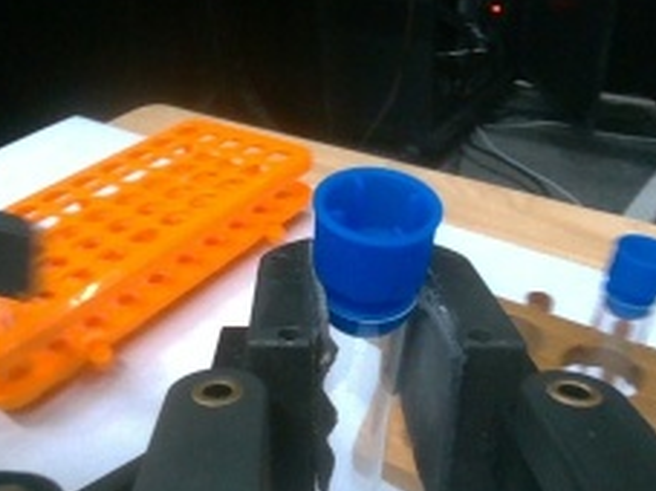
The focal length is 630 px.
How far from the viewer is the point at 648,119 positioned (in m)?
2.004

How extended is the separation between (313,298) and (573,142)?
1989 millimetres

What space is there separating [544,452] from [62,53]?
1.466 m

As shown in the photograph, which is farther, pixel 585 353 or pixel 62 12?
pixel 62 12

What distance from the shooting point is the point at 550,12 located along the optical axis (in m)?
1.808

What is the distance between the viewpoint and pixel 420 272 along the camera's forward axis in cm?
8.1

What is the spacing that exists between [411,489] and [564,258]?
21.9cm

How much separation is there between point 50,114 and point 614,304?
54.12 inches

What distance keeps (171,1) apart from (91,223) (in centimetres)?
140.2

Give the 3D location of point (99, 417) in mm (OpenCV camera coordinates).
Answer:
(-111, 84, 297)

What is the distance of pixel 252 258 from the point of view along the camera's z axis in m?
0.400

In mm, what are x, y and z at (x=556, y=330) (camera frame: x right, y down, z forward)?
(72, 27, 203)

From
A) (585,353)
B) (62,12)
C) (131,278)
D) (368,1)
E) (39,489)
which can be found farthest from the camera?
(368,1)

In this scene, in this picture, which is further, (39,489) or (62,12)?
(62,12)

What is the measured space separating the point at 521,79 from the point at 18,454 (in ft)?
7.027

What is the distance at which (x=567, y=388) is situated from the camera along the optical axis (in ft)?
0.239

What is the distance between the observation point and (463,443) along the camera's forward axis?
79mm

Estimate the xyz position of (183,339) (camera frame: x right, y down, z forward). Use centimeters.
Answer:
(-7.9, 5.2, 34.0)

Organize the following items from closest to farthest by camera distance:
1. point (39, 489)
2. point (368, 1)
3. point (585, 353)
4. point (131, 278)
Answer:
point (39, 489) → point (585, 353) → point (131, 278) → point (368, 1)

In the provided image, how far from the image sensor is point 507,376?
0.076m

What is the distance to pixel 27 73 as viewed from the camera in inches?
49.47

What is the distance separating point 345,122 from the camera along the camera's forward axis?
5.511ft

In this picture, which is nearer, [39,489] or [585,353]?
[39,489]
